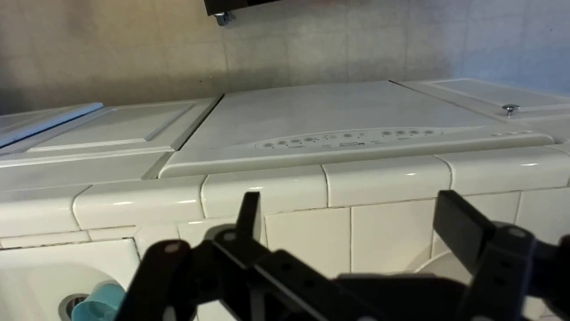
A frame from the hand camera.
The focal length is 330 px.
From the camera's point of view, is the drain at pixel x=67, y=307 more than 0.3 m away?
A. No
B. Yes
B.

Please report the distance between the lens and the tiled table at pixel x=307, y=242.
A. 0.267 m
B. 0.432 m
B.

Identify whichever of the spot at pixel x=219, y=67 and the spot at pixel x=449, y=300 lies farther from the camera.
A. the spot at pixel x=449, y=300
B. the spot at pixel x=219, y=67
B.

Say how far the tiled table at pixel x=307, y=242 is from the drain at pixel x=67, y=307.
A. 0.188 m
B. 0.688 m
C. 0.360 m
C.

